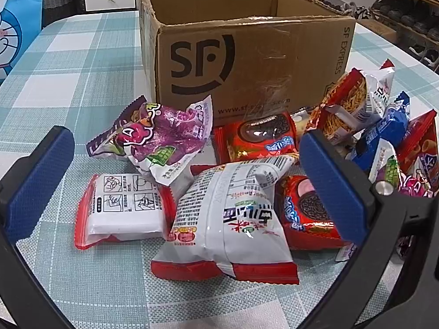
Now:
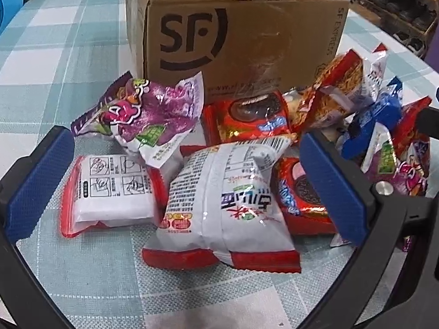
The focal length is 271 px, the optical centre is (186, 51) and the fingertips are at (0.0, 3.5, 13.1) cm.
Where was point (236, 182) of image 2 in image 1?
[238, 197]
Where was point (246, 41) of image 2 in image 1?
[254, 64]
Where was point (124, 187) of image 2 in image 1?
[136, 203]
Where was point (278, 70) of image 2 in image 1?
[287, 92]
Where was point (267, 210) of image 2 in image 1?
[268, 224]
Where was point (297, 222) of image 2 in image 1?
[300, 237]
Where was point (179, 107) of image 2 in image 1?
[189, 129]
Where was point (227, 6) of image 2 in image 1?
[233, 32]
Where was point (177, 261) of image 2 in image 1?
[183, 273]
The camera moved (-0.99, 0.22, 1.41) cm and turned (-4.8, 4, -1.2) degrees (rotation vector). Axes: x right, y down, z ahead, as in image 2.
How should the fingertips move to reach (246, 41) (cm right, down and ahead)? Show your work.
Same point in image 1: (254, 64)
Lens distortion: too large to triangulate
Depth by eye ≈ 28.1 cm
Right of the camera = (x − centre x) × depth ÷ focal length = (246 − 186) × 28.1 ÷ 271 = 6.2 cm
Down from the camera = (y − centre y) × depth ÷ focal length = (41 − 51) × 28.1 ÷ 271 = -1.0 cm
From the fingertips = (right, down, depth) − fingertips = (6.2, -1.0, 28.1) − (0.0, 3.5, 13.1) = (6.2, -4.5, 15.0) cm
Is that point where the fingertips would close? no
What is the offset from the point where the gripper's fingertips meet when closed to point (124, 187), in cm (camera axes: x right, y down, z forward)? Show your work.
Same point in image 1: (136, 203)
Lens distortion: too large to triangulate
Depth by eye ≈ 19.2 cm
Right of the camera ≈ -4.9 cm
Down from the camera ≈ 10.8 cm
From the fingertips = (right, down, depth) − fingertips = (-4.9, 10.8, 19.2) − (0.0, 3.5, 13.1) = (-4.9, 7.3, 6.1) cm
Is that point where the fingertips would close? no
